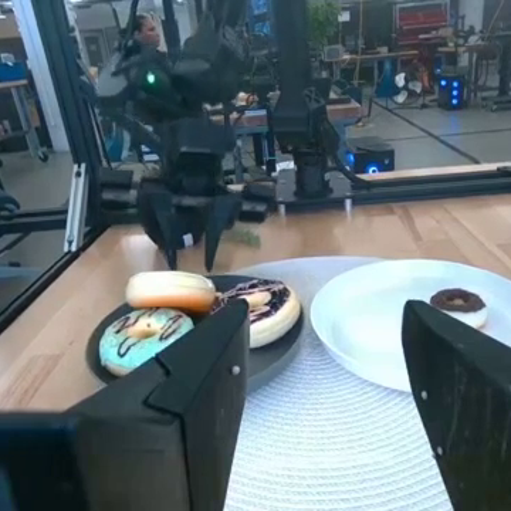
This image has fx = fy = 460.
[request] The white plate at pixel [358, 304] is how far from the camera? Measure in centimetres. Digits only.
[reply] 45.5
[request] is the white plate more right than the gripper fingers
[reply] yes
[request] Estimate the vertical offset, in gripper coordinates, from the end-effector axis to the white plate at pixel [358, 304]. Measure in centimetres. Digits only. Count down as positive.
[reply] 15.1
